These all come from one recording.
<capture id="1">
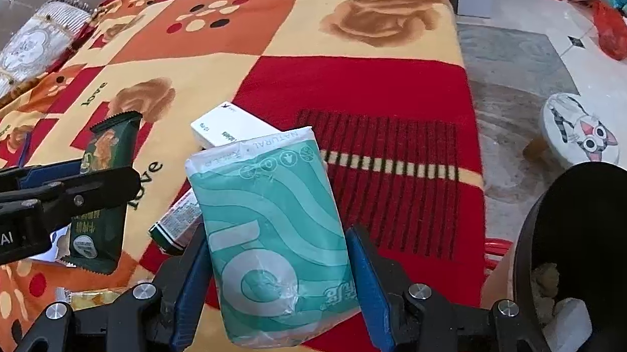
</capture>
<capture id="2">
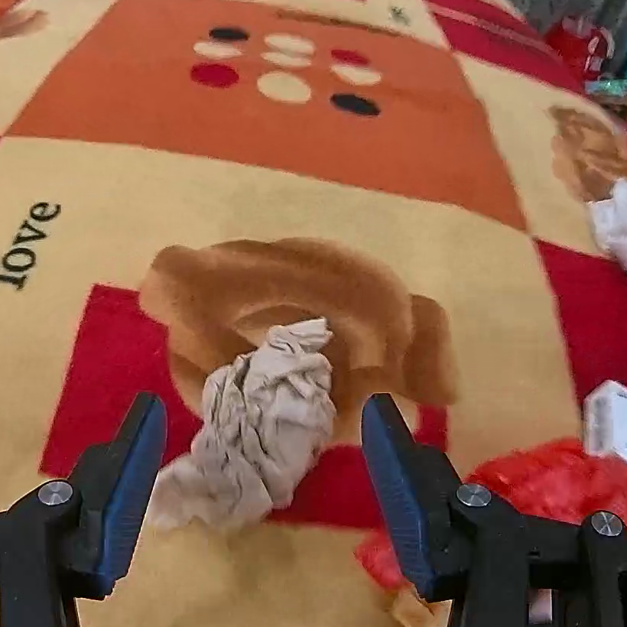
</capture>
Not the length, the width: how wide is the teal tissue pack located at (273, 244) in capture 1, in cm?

It measures about 4.7 cm.

